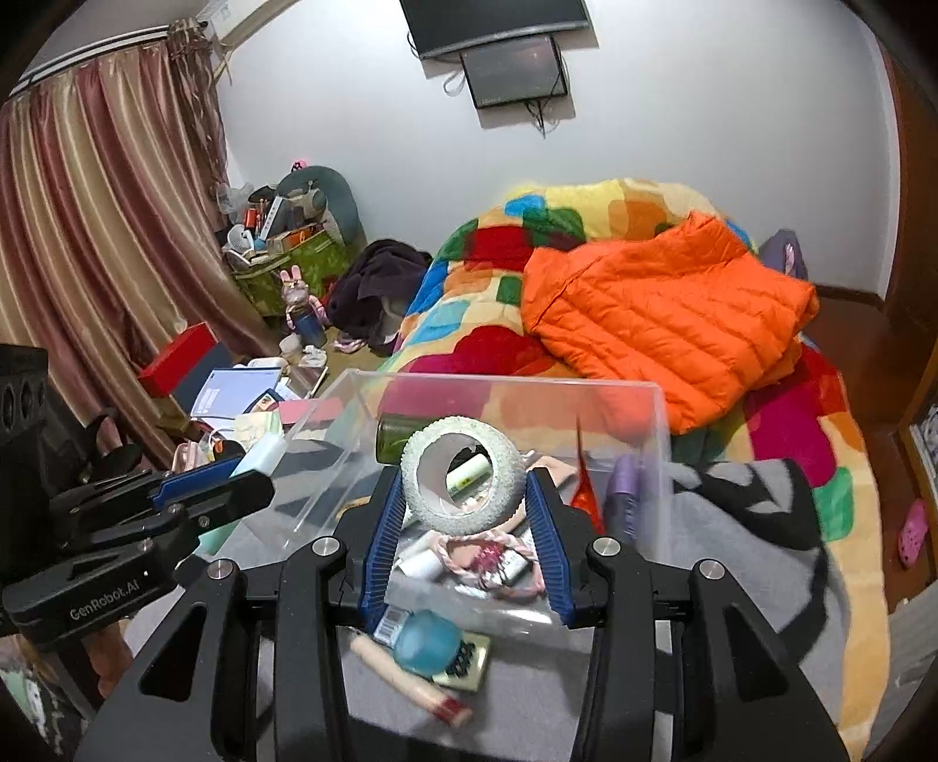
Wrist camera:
<question>is the white tape roll thinner than 3 inches across
(1) Yes
(2) No</question>
<answer>(1)</answer>
<question>Of the white tape roll and the orange jacket, which is a longer way from the camera?
(1) the white tape roll
(2) the orange jacket</question>
<answer>(2)</answer>
<question>The patchwork quilt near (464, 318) is how far from the camera?
(1) 17 inches
(2) 26 inches</question>
<answer>(2)</answer>
